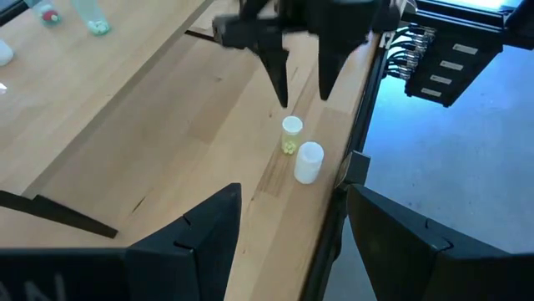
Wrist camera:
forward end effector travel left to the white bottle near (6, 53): 8.1 in
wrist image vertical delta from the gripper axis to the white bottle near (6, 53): Up: 2.3 in
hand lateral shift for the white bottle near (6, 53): Left: 11.4 in
